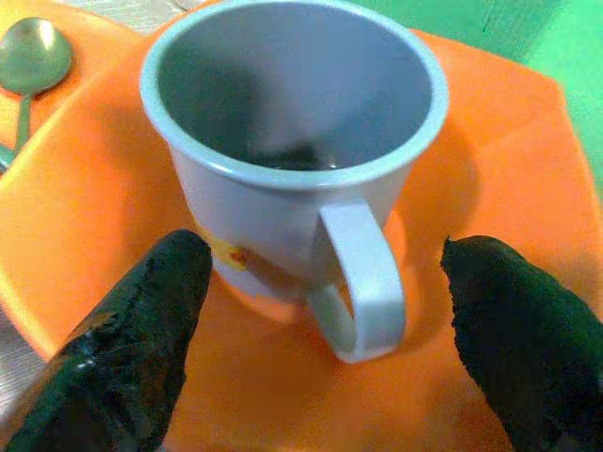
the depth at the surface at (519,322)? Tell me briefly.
The camera is 0.071 m from the surface at (519,322).
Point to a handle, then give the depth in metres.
(364,282), 0.085 m
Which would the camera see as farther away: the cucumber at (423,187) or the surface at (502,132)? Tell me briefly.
I'd need a view that shows the cucumber, and this one doesn't.
